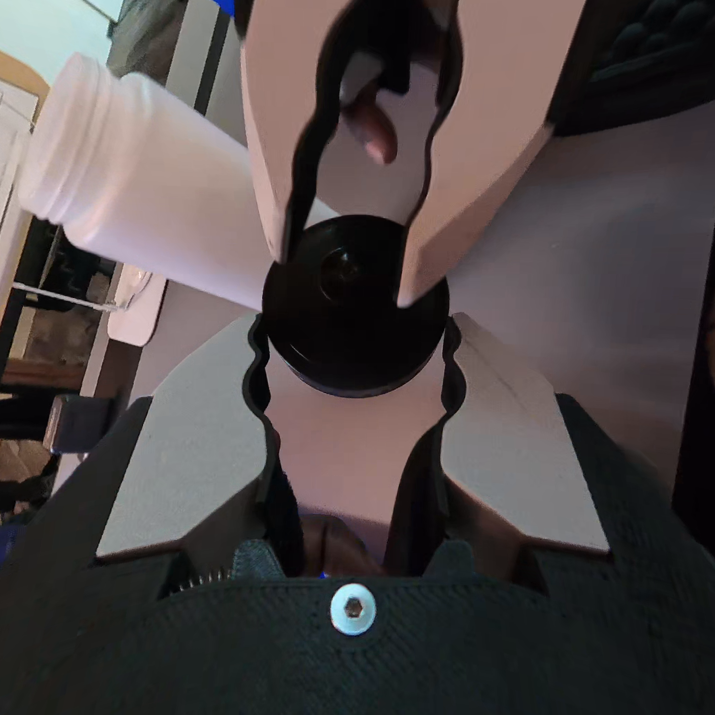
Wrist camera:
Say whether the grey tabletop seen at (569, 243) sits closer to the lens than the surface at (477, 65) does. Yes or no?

no

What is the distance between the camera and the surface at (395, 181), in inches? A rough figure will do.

Its depth is about 12 inches.

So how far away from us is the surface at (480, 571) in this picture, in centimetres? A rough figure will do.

Close to 7 centimetres.

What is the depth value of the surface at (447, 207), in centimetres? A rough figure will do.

9 centimetres, roughly.

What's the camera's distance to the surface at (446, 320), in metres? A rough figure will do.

I'd estimate 0.12 metres.

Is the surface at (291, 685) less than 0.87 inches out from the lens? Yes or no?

no

